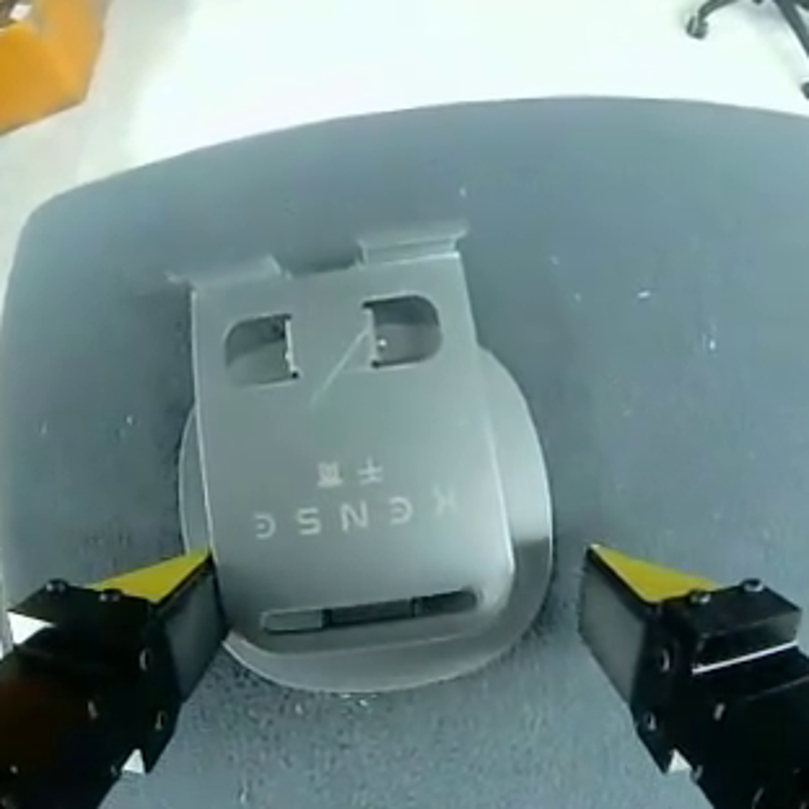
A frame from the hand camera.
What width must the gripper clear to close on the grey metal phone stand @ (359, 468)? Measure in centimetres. 8.6 cm
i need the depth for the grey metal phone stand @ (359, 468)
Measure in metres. 0.106 m
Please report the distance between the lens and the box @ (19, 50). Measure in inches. 33.8 in
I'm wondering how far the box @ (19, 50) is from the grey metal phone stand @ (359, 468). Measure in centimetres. 137.5 cm
